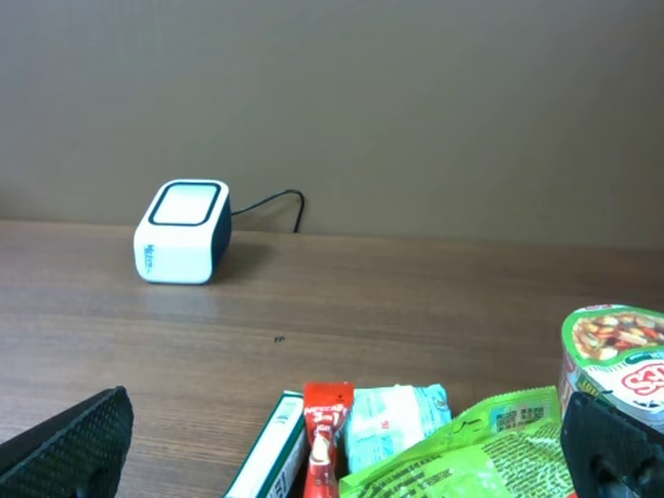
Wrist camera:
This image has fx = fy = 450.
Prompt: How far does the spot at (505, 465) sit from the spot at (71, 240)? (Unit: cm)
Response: 61.5

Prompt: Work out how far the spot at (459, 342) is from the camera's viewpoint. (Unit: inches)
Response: 16.4

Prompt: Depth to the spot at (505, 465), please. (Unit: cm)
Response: 22.5

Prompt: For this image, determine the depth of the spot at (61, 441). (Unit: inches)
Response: 2.9

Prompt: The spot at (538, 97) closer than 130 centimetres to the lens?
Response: Yes

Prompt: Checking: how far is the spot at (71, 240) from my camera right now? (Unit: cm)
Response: 62.8

